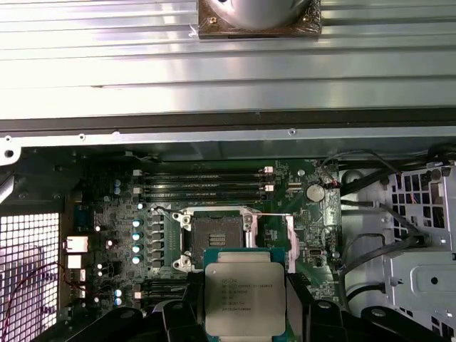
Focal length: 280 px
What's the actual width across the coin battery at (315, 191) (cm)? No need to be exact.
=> Probably around 2 cm.
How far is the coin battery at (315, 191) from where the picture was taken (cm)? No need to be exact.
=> About 32 cm from the camera.
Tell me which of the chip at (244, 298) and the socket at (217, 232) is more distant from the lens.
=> It would be the socket.
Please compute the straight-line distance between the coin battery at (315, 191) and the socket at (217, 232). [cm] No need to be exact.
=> I get 12 cm.
